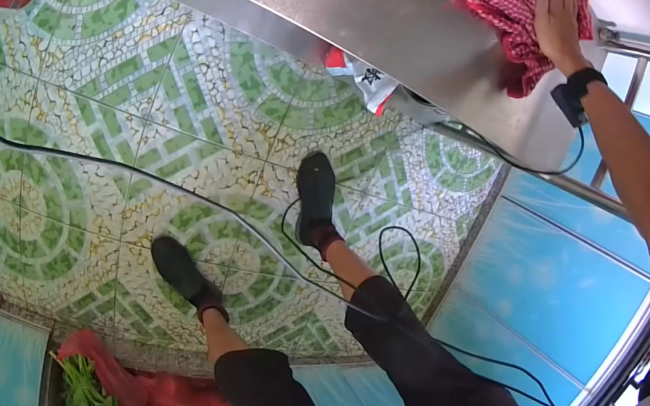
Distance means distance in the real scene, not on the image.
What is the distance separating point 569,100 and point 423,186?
2.280 ft

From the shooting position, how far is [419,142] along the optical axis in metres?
0.990

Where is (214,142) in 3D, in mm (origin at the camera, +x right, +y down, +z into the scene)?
(-257, -130, 769)

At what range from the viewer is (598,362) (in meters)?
0.701

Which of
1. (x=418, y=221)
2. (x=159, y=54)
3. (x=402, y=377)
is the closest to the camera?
(x=402, y=377)

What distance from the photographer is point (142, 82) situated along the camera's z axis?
0.647 meters

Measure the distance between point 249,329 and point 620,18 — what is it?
124.5cm

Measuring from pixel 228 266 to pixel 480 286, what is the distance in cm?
80.4

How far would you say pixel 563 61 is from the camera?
0.365 meters

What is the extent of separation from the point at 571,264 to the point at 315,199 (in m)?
0.771

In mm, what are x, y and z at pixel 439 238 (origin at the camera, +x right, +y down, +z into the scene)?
(403, 131, 1195)

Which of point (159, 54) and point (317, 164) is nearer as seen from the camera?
point (159, 54)

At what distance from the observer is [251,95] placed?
0.753m

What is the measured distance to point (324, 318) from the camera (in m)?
1.124

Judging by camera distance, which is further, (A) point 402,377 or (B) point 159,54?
(B) point 159,54

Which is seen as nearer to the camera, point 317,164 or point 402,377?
point 402,377

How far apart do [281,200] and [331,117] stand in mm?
243

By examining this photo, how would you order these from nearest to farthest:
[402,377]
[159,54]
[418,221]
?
[402,377]
[159,54]
[418,221]

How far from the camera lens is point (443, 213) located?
3.792 feet

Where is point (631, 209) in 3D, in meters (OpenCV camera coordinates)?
(0.326, 0.016, 0.270)

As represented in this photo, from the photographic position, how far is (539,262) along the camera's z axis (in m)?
0.922

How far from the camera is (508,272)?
39.24 inches

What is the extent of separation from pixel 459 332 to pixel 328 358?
0.488 m
